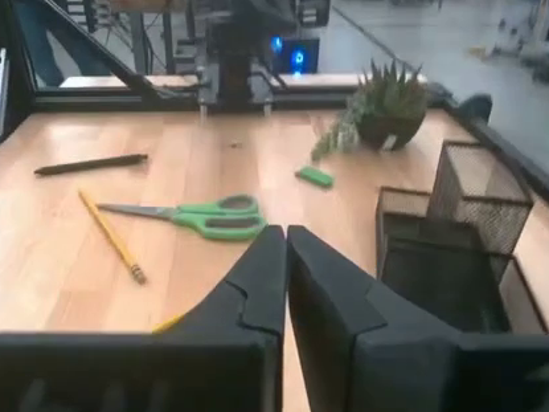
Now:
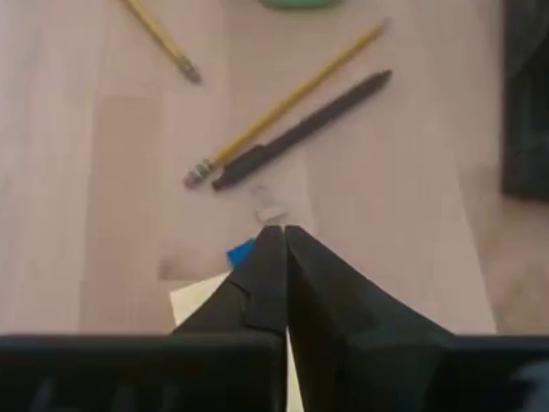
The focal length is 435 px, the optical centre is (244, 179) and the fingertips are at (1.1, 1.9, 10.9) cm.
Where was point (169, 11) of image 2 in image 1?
[134, 238]
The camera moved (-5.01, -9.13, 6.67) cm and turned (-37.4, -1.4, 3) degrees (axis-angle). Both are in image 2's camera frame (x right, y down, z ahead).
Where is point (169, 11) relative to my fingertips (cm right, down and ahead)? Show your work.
Same point in image 1: (134, 238)
Lens distortion: small
With the camera's turn undone = (134, 238) rotated by (37.4, 1.4, -3) degrees = (127, -61)
Shift in y = -61 − 11 = -72 px
Pixels from centre = -61 − 179 = -240 px
Depth = (focal length × move down − pixels from centre × move ahead) / shift = (435 × (-9.13) − (-240) × 6.67) / (-72) = (-3971.55 − (-1600.8)) / (-72) = -2370.75 / (-72) = 32.9 cm
Right of the camera = (x − centre x) × depth / focal length = (169 − 244) × 32.9 / 435 = -5.7 cm
Down from the camera = (y − centre y) × depth / focal length = (11 − 179) × 32.9 / 435 = -12.7 cm
Offset = (right, down, depth) − fingertips = (-5.7, -12.7, 32.9) − (1.1, 1.9, 10.9) = (-6.8, -14.6, 22.0) cm
Would the fingertips close on that exact spot? no
